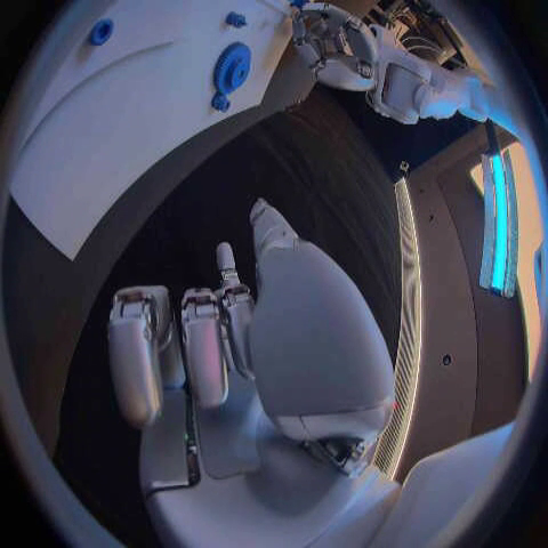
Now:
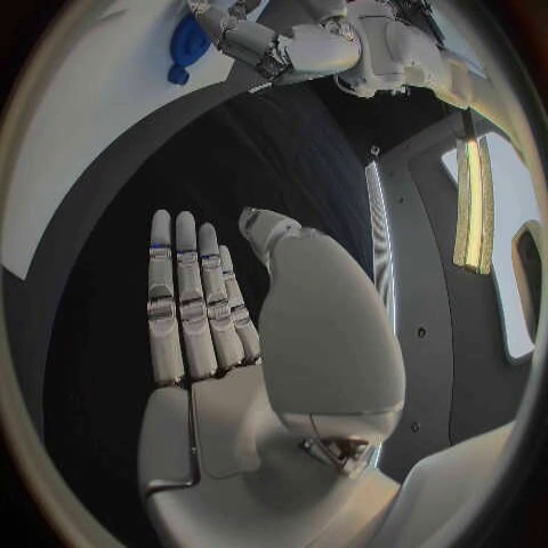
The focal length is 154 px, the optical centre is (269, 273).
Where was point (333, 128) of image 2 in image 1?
[362, 144]
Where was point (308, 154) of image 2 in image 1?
[338, 171]
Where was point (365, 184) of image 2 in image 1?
[395, 201]
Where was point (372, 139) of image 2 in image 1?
[402, 155]
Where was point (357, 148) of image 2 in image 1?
[387, 165]
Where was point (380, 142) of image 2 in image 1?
[410, 157]
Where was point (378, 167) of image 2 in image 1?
[407, 183]
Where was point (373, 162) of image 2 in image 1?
[403, 179]
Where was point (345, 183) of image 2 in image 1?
[374, 200]
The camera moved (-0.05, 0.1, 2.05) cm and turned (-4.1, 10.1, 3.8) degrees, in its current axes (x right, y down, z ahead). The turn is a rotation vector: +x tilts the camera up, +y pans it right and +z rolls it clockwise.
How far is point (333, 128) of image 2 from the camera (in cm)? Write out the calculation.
Same point in image 1: (362, 144)
Lens distortion: too large to triangulate
Depth ≈ 167.3 cm
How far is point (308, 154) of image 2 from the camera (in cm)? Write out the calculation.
Same point in image 1: (338, 171)
Lens distortion: too large to triangulate
Depth ≈ 110.3 cm
